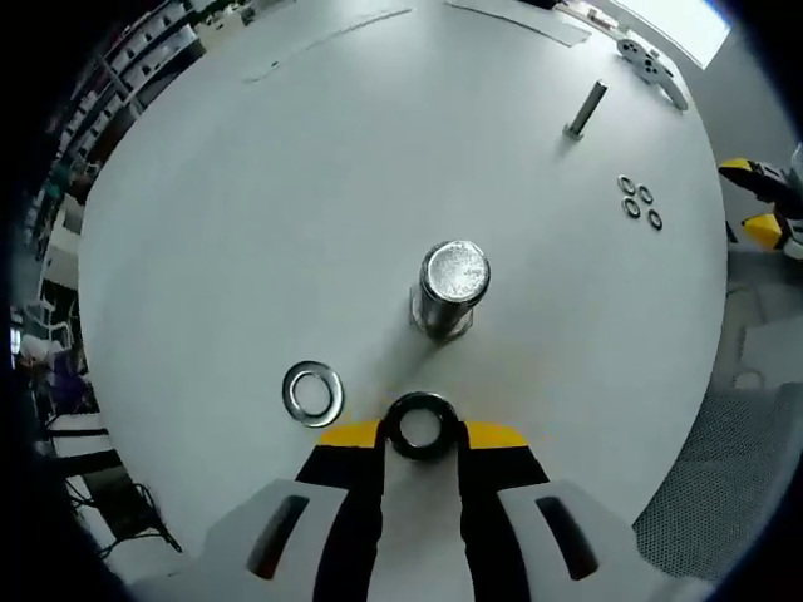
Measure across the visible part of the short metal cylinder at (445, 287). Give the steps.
True span ~ 1.6 cm
Opposite edges: (420, 276), (477, 302)
Span in pixels = sqrt((477 - 420)**2 + (302 - 276)**2) = 63 px
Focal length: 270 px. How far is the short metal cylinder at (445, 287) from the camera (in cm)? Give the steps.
Distance from the camera = focal length * true span / span in pixels = 270 * 1.6 / 63 = 6.9 cm
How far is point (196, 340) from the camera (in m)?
0.135
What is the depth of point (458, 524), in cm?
11.3
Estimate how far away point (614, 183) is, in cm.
15.2
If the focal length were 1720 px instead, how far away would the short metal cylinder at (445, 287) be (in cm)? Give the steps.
Distance from the camera = focal length * true span / span in pixels = 1720 * 1.6 / 63 = 43.7 cm
